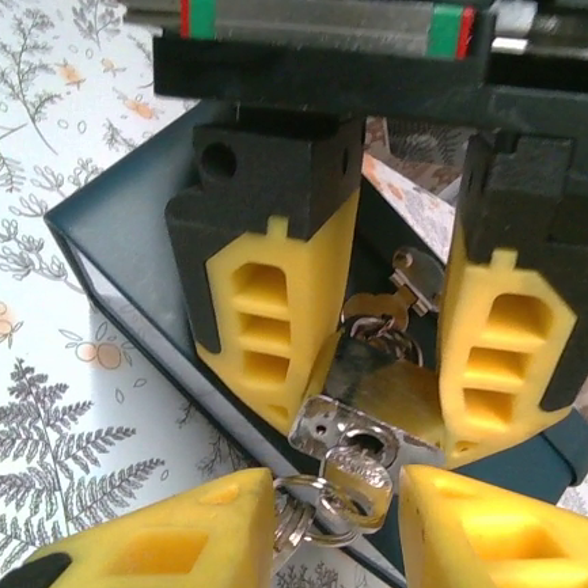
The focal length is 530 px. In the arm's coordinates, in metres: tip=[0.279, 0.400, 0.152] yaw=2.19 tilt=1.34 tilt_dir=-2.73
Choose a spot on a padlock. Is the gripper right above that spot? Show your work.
Padlock: pixel (375, 386)
Where the gripper would land: below the image
Gap right in the image ≈ 0.009 m
Gap up in the image ≈ 0.025 m
Image right, in the arm's axes = (cos(yaw), sin(yaw)) = (cos(2.19), sin(2.19)) = (-0.580, 0.814)
Image up, in the arm's axes = (-sin(yaw), cos(yaw)) = (-0.814, -0.580)
Move = gap right × image right + gap up × image up = 0.009 × (-0.580, 0.814) + 0.025 × (-0.814, -0.580) = (-0.026, -0.007) m
Goal = tip + move = (0.279, 0.400) + (-0.026, -0.007) = (0.253, 0.393) m
Distance to move = √((-0.026)² + (-0.007)²) = 0.027 m
Lined up (within 0.02 m)? 0.027 ≥ 0.02, so no
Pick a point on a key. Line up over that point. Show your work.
Key: pixel (355, 475)
Where the gripper would land: below the image
Gap right in the image ≈ 0.010 m
Gap up in the image ≈ 0.009 m
Image right, in the arm's axes = (cos(yaw), sin(yaw)) = (cos(2.19), sin(2.19)) = (-0.580, 0.814)
Image up, in the arm's axes = (-sin(yaw), cos(yaw)) = (-0.814, -0.580)
Move = gap right × image right + gap up × image up = 0.010 × (-0.580, 0.814) + 0.009 × (-0.814, -0.580) = (-0.013, 0.003) m
Goal = tip + move = (0.279, 0.400) + (-0.013, 0.003) = (0.266, 0.403) m
Distance to move = √((-0.013)² + 0.003²) = 0.013 m
Lined up before moving (within 0.02 m)? 0.013 < 0.02, so yes
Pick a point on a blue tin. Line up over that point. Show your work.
Blue tin: pixel (124, 255)
Where the gripper would land: below the image
Gap right in the image ≈ -0.042 m
Gap up in the image ≈ 0.061 m
Image right, in the arm's axes = (cos(yaw), sin(yaw)) = (cos(2.19), sin(2.19)) = (-0.580, 0.814)
Image up, in the arm's axes = (-sin(yaw), cos(yaw)) = (-0.814, -0.580)
Move = gap right × image right + gap up × image up = -0.042 × (-0.580, 0.814) + 0.061 × (-0.814, -0.580) = (-0.025, -0.070) m
Goal = tip + move = (0.279, 0.400) + (-0.025, -0.070) = (0.254, 0.330) m
Distance to move = √((-0.025)² + (-0.070)²) = 0.074 m
Lined up before moving (within 0.02 m)? 0.074 ≥ 0.02, so no
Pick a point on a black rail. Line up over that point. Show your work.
Black rail: pixel (321, 19)
Where the gripper would land: below the image
Gap right in the image ≈ -0.046 m
Gap up in the image ≈ 0.032 m
Image right, in the arm's axes = (cos(yaw), sin(yaw)) = (cos(2.19), sin(2.19)) = (-0.580, 0.814)
Image up, in the arm's axes = (-sin(yaw), cos(yaw)) = (-0.814, -0.580)
Move = gap right × image right + gap up × image up = -0.046 × (-0.580, 0.814) + 0.032 × (-0.814, -0.580) = (0.001, -0.056) m
Goal = tip + move = (0.279, 0.400) + (0.001, -0.056) = (0.280, 0.344) m
Distance to move = √(0.001² + (-0.056)²) = 0.056 m
Lined up before moving (within 0.02 m)? 0.056 ≥ 0.02, so no
